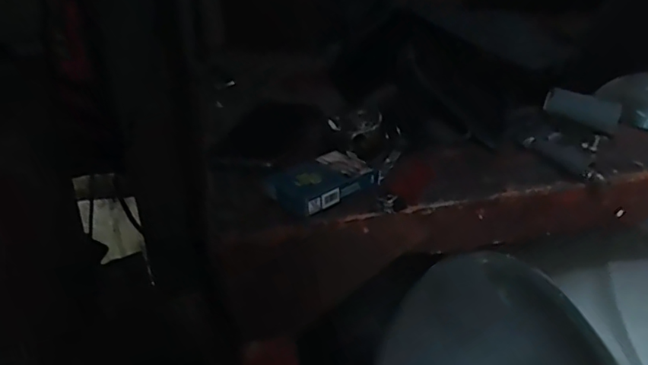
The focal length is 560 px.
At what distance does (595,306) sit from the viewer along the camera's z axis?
45.0 cm

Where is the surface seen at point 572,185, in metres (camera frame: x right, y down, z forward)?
(0.217, 0.003, 0.491)

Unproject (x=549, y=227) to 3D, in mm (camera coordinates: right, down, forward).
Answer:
(208, 42, 518)

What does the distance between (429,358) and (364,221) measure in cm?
23.7

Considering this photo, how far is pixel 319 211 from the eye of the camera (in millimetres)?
451

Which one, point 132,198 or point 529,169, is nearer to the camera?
point 529,169

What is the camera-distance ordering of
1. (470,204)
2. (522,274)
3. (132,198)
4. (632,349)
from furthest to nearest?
(132,198) → (522,274) → (470,204) → (632,349)

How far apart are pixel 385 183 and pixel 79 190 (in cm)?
69.2

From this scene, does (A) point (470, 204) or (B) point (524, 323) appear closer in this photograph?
(A) point (470, 204)

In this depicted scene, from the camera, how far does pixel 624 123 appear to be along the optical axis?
56.7 centimetres

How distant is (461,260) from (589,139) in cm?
17.3

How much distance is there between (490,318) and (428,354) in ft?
0.286

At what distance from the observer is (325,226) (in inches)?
17.91

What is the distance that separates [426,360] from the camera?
0.613 m

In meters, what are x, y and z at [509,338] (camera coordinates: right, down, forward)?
(0.183, 0.154, 0.556)

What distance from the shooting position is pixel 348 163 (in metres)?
0.487

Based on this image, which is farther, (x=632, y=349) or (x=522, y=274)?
(x=522, y=274)

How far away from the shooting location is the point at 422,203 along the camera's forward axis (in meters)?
0.463

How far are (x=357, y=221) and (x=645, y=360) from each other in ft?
0.749

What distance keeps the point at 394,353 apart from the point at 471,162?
24.7 cm

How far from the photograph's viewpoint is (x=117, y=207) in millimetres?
1020

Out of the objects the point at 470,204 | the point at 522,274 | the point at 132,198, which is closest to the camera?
the point at 470,204

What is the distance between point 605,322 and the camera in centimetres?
43.1
